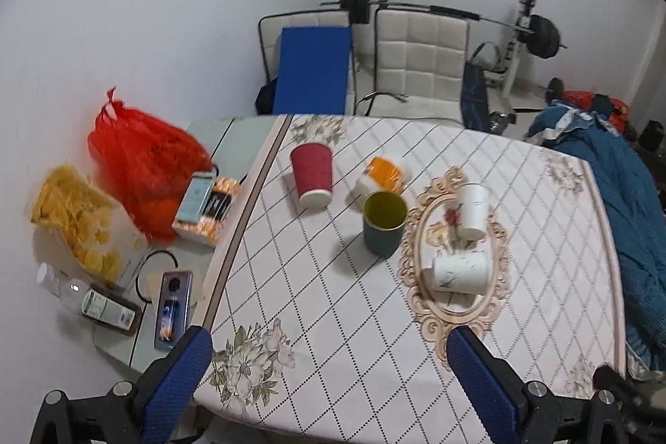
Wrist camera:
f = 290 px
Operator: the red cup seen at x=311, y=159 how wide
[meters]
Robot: Close to 0.070 meters.
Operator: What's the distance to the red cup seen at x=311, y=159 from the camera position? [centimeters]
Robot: Estimated at 51.7 centimeters.
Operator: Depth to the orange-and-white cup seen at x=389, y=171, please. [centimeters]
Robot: Its depth is about 49.3 centimeters.
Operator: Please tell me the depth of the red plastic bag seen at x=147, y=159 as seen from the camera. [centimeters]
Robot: The camera is 47.3 centimeters from the red plastic bag seen at x=147, y=159.
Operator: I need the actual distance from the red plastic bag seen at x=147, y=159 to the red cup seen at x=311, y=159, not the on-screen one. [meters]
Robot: About 0.331 meters.
